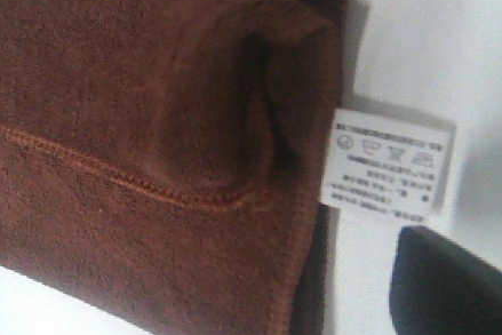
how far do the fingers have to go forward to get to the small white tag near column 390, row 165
around 3.2 cm
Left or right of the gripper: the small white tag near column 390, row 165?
right
